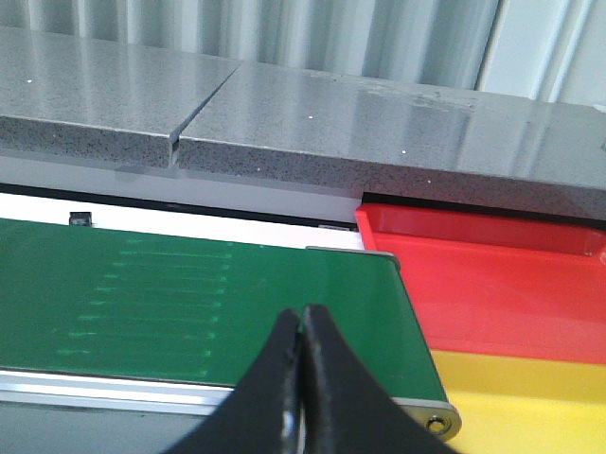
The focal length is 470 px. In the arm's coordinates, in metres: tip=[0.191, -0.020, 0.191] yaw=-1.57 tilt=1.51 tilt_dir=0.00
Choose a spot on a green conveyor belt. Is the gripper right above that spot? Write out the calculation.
Green conveyor belt: pixel (190, 304)
Spot straight below the gripper: below the image
Error right in the image ~ -0.067 m
Error up in the image ~ 0.157 m
Image right, in the arm's axes = (cos(yaw), sin(yaw)) = (cos(-1.57), sin(-1.57)) = (0.001, -1.000)
Image up, in the arm's axes = (-sin(yaw), cos(yaw)) = (1.000, 0.001)
Move = error right * image right + error up * image up = -0.067 * (0.001, -1.000) + 0.157 * (1.000, 0.001) = (0.157, 0.067) m
Goal = tip + move = (0.191, -0.020) + (0.157, 0.067) = (0.348, 0.047) m
Distance to move = sqrt(0.157**2 + 0.067**2) = 0.171 m
Lined up (within 0.02 m)? 0.171 >= 0.02, so no
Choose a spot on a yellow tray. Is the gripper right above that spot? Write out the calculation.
Yellow tray: pixel (512, 396)
Spot straight below the gripper: below the image
Error right in the image ~ 0.167 m
Error up in the image ~ 0.173 m
Image right, in the arm's axes = (cos(yaw), sin(yaw)) = (cos(-1.57), sin(-1.57)) = (0.001, -1.000)
Image up, in the arm's axes = (-sin(yaw), cos(yaw)) = (1.000, 0.001)
Move = error right * image right + error up * image up = 0.167 * (0.001, -1.000) + 0.173 * (1.000, 0.001) = (0.173, -0.167) m
Goal = tip + move = (0.191, -0.020) + (0.173, -0.167) = (0.364, -0.187) m
Distance to move = sqrt(0.173**2 + (-0.167)**2) = 0.240 m
Lined up (within 0.02 m)? 0.240 >= 0.02, so no
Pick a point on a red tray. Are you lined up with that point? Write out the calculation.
Red tray: pixel (492, 274)
Spot straight below the gripper: below the image
Error right in the image ~ 0.218 m
Error up in the image ~ 0.351 m
Image right, in the arm's axes = (cos(yaw), sin(yaw)) = (cos(-1.57), sin(-1.57)) = (0.001, -1.000)
Image up, in the arm's axes = (-sin(yaw), cos(yaw)) = (1.000, 0.001)
Move = error right * image right + error up * image up = 0.218 * (0.001, -1.000) + 0.351 * (1.000, 0.001) = (0.351, -0.218) m
Goal = tip + move = (0.191, -0.020) + (0.351, -0.218) = (0.542, -0.238) m
Distance to move = sqrt(0.351**2 + (-0.218)**2) = 0.413 m
Lined up (within 0.02 m)? 0.413 >= 0.02, so no
